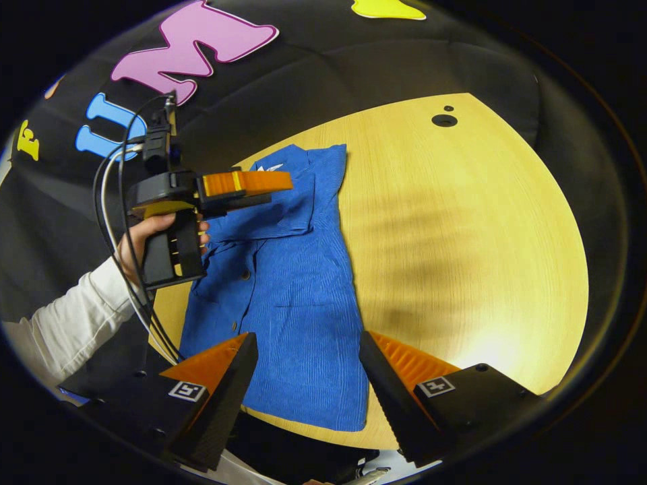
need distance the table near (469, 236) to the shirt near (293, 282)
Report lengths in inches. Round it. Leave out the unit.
10
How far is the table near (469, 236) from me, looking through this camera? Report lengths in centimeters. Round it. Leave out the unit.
24
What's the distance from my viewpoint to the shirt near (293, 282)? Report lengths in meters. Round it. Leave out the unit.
0.32
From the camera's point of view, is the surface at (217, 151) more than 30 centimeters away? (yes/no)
yes
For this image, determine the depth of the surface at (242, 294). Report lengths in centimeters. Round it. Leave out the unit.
36
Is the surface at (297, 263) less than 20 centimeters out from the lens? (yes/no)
no
